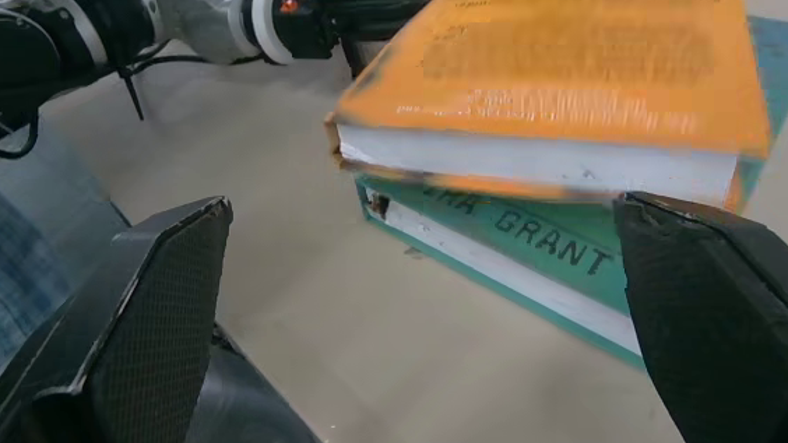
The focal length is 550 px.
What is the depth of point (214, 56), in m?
0.393
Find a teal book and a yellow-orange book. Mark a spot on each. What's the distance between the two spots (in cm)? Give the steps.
Teal book: pixel (548, 255), depth ~ 22.8 cm
Yellow-orange book: pixel (579, 62), depth ~ 22.0 cm
Difference across the image ~ 8.0 cm
Depth difference = 22.8 - 22.0 = 0.8 cm
Total distance = sqrt(difference across the image**2 + depth difference**2) = sqrt(8.0**2 + 0.8**2) = 8.0 cm
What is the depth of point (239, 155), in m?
0.357
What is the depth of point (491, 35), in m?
0.251
